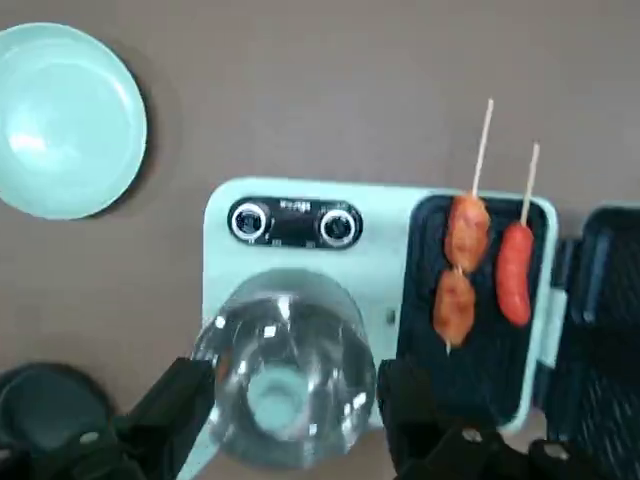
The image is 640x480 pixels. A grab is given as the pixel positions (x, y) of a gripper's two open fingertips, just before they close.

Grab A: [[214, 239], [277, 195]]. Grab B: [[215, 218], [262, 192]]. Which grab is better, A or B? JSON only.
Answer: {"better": "A", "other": "slips"}

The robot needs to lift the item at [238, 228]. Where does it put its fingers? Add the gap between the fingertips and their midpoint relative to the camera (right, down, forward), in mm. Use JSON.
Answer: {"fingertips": [[216, 240], [282, 204]], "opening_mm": 76, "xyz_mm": [-73, -21, 383]}

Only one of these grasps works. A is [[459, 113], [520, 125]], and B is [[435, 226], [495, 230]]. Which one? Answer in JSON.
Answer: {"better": "B", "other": "off_balance"}

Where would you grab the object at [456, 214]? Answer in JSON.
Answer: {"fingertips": [[436, 225], [494, 232]]}

